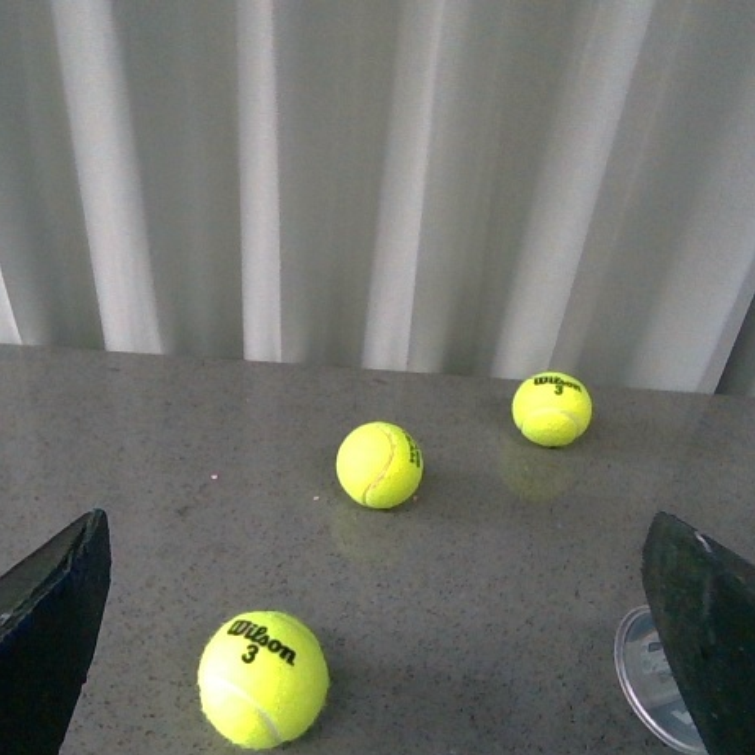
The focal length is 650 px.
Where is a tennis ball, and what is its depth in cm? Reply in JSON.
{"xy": [263, 679], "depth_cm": 32.1}
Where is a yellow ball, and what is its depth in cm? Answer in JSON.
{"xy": [553, 401], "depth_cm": 57.7}
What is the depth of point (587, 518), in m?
0.522
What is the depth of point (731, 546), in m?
0.503
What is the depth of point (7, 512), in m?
0.494
